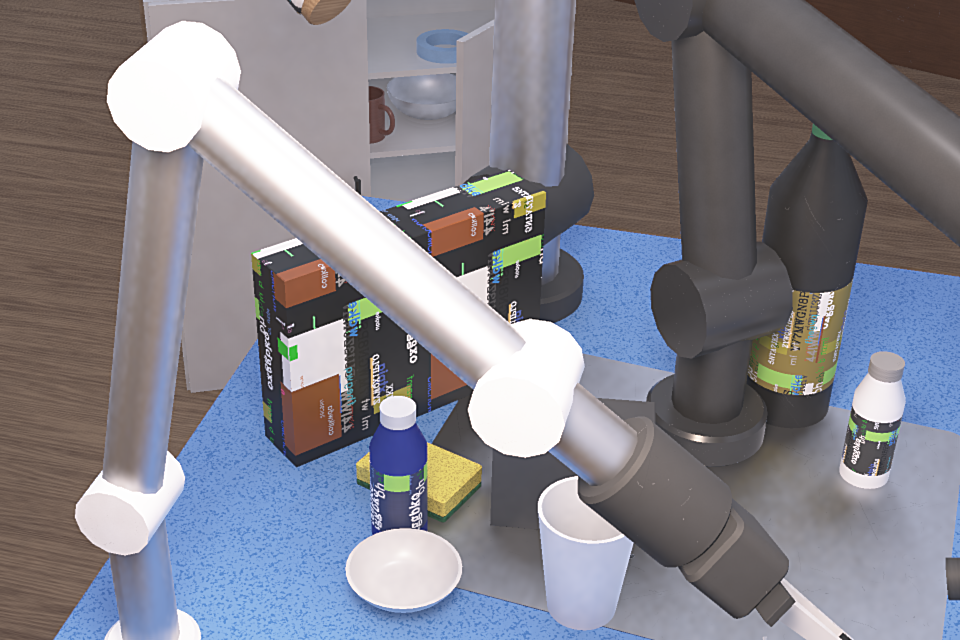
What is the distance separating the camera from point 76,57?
4.341 meters

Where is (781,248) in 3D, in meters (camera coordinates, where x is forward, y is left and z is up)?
(1.301, -0.274, 0.065)

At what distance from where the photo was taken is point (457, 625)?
116.4 cm

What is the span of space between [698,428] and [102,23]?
12.093 feet

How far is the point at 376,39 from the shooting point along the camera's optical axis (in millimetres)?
2778

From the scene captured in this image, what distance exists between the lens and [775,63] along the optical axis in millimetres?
1090

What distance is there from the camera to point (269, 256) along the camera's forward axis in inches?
49.19

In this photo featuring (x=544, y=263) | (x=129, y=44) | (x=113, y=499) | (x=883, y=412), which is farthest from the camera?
(x=129, y=44)

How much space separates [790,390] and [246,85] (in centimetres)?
149.1

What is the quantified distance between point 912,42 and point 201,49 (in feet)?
12.784

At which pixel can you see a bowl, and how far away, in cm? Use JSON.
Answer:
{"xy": [403, 569], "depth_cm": 121.0}

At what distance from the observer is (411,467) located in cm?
119.3

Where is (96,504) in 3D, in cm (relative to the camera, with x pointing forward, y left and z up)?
(99.1, 26.5, -12.8)

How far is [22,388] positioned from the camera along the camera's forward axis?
114.77 inches

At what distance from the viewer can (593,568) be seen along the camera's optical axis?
111.2 cm

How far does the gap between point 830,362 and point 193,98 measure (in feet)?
2.522

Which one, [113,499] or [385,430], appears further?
[385,430]

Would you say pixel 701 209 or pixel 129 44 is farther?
pixel 129 44
